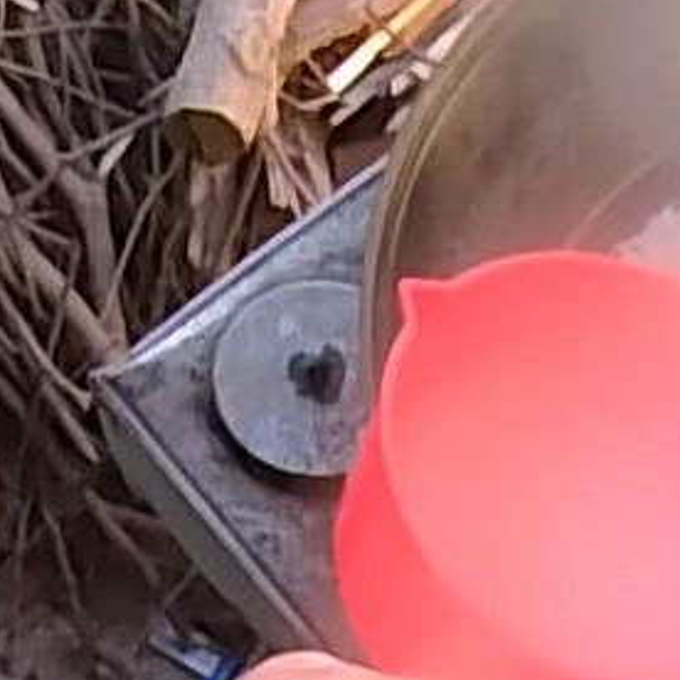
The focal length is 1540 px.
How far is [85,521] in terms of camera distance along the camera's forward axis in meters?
1.346

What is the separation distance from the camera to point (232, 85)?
1.175m

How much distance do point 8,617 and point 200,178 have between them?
1.385ft

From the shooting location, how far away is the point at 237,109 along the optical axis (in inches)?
46.13

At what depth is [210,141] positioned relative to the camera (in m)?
1.207

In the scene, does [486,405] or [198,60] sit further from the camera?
[198,60]

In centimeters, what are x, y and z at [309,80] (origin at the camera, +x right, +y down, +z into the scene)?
(-2.7, -22.7, 133.8)

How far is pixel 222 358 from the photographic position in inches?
30.44

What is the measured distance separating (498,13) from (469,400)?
244 millimetres

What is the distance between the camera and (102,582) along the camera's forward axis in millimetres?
1355

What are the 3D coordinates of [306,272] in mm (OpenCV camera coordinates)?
(-17, -35, 798)

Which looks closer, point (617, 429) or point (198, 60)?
point (617, 429)

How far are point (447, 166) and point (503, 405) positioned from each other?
0.628 ft

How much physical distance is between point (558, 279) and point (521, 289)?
0.014m

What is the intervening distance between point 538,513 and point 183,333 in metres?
0.307

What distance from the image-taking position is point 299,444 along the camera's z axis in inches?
29.61

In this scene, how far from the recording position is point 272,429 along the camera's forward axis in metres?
0.753

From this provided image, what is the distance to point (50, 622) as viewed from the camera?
1.357 meters

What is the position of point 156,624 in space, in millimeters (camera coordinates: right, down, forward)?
(-162, 251, 1353)

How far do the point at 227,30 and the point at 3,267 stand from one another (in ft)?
0.953
